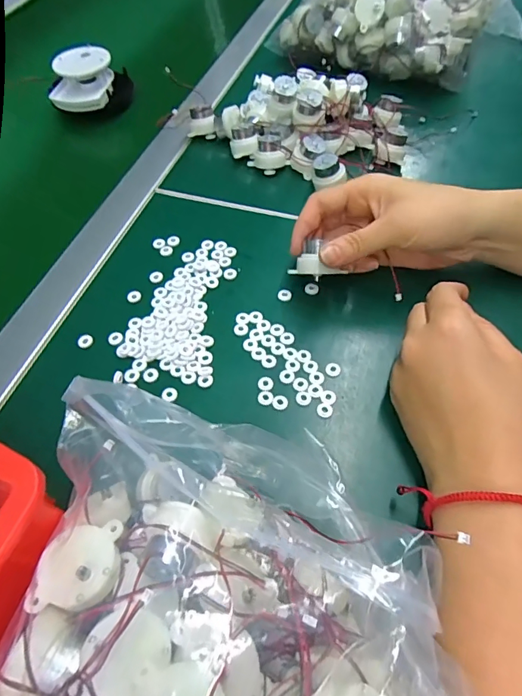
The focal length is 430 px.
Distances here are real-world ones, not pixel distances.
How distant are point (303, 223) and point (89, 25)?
1.069 meters

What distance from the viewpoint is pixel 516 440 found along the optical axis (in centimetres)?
22.0

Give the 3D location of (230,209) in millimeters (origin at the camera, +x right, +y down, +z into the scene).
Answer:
(-29, -132, 410)

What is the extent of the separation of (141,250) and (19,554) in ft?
0.836

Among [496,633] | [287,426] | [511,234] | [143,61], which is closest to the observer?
[496,633]

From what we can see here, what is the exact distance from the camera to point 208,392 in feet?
0.991

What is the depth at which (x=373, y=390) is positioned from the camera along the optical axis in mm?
300

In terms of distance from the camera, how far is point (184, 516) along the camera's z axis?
0.185m

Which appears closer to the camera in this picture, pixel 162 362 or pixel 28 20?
pixel 162 362

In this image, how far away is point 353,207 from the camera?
33.2 centimetres

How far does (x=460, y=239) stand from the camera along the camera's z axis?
0.311m

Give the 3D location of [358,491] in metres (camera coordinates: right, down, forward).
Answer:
(0.059, 0.088, 0.263)

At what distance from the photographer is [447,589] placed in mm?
190

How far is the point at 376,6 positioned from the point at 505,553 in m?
0.537

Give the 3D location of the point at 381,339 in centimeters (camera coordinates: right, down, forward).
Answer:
(9.1, -0.6, 32.7)

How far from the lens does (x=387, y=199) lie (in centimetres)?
31.2

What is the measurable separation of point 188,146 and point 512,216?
0.328m

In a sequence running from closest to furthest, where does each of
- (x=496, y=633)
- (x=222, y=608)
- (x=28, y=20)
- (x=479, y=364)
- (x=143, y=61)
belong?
(x=222, y=608)
(x=496, y=633)
(x=479, y=364)
(x=28, y=20)
(x=143, y=61)

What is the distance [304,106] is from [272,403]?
294 mm

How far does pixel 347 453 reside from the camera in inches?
10.86

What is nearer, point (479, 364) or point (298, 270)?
point (479, 364)

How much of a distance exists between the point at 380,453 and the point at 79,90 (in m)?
0.517

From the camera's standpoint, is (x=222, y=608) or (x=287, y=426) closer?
(x=222, y=608)
